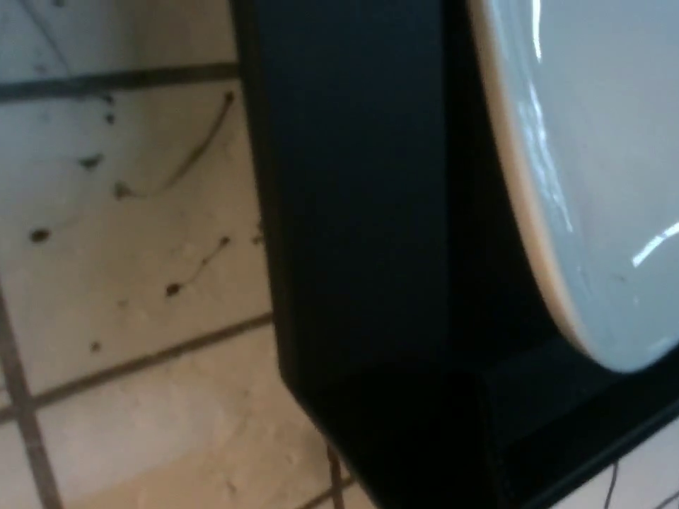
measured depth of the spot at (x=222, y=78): 3.7 in
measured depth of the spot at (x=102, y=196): 3.5 in
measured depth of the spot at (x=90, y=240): 3.5 in
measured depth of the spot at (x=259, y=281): 4.1 in
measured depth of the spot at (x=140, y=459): 4.0 in
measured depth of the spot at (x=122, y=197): 3.6 in
